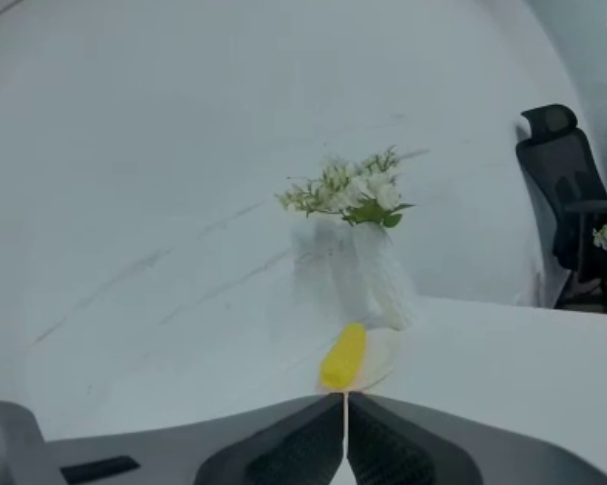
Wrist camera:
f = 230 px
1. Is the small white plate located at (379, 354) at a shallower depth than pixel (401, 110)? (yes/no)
yes
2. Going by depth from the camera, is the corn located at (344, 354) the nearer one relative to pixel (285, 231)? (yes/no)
yes
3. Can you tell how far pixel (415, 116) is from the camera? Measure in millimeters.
Close to 637 millimeters.
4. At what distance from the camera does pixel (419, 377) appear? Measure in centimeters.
Approximately 25.5 centimeters.
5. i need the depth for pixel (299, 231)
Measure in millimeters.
Roughly 490 millimeters.
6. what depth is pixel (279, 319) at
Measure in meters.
Close to 0.455 meters.
